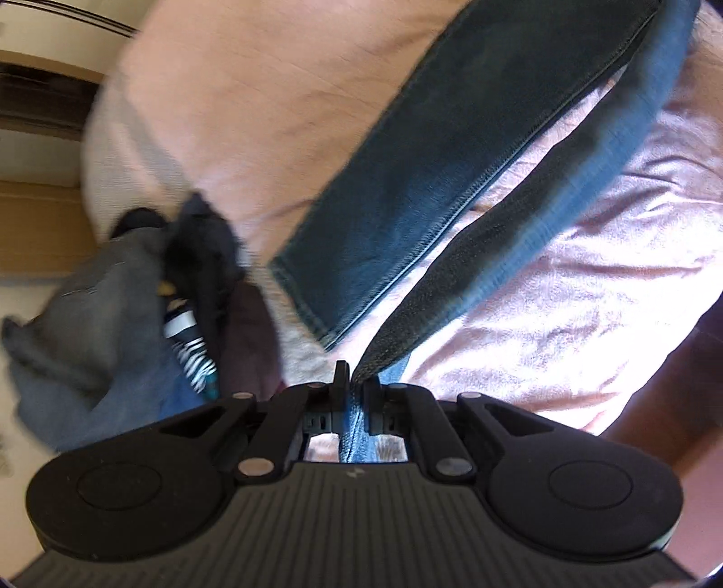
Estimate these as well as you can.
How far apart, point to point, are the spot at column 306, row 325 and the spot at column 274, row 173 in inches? 9.2 in.
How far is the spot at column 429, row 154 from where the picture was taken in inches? 13.7 in.
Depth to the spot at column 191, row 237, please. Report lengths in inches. 18.2 in.
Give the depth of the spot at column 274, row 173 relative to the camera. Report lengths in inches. 18.6 in.
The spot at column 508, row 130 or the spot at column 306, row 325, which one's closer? The spot at column 508, row 130.
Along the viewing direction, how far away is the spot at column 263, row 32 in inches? 20.3 in.
